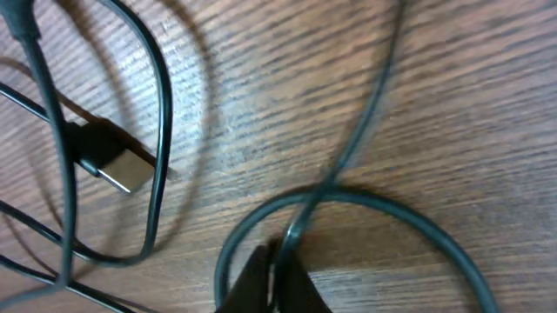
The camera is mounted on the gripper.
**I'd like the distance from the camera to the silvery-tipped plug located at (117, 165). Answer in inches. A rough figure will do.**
4 in or so.

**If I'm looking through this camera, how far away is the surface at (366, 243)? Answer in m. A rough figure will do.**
Around 0.09 m.

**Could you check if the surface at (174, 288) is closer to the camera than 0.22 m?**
yes

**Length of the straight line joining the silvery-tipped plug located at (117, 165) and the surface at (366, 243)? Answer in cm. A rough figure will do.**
Approximately 9 cm.

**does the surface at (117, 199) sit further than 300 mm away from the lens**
no

